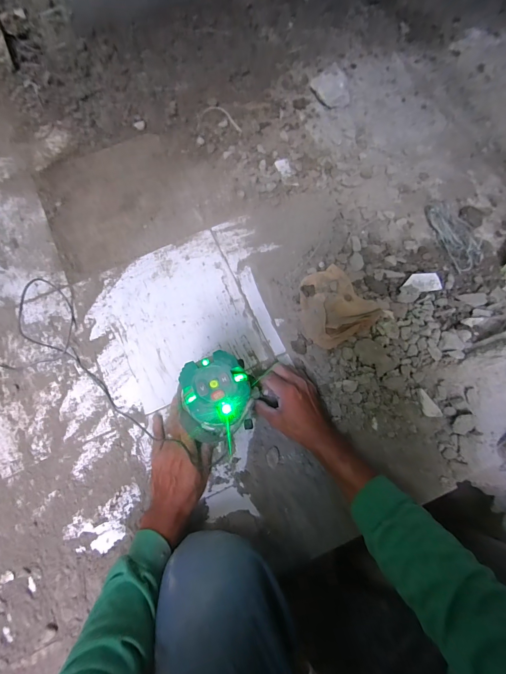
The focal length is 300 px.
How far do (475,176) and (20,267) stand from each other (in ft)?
3.306

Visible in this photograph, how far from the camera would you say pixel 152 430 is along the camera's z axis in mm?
505

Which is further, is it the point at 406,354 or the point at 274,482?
the point at 406,354

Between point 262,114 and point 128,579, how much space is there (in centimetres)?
95.4

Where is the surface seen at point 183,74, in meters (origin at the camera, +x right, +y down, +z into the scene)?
(-0.189, -0.679, 0.820)

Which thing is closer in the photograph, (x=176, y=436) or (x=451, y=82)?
(x=176, y=436)

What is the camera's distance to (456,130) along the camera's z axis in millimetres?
786

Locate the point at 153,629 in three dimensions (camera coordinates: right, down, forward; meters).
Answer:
(-0.114, 0.331, 0.313)

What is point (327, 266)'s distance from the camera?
59.8 centimetres

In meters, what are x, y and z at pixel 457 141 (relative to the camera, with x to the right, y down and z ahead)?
(0.468, -0.448, 0.771)

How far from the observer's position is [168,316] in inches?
22.71

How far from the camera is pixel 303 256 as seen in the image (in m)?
0.602

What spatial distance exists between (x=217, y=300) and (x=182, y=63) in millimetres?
703

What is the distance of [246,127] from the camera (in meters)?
0.752

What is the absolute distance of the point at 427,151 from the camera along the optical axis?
2.494 feet

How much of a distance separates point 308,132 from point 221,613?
3.017ft

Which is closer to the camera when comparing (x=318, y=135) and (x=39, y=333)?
(x=39, y=333)

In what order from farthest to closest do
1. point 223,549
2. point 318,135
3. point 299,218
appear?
point 318,135 > point 299,218 > point 223,549

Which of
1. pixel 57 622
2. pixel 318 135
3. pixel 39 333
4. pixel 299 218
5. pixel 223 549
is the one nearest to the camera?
pixel 223 549

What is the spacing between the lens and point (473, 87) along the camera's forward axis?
86.4cm

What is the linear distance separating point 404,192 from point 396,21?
1.993 ft

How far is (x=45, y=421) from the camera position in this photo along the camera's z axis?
1.663 feet

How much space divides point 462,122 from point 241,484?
96.8 centimetres
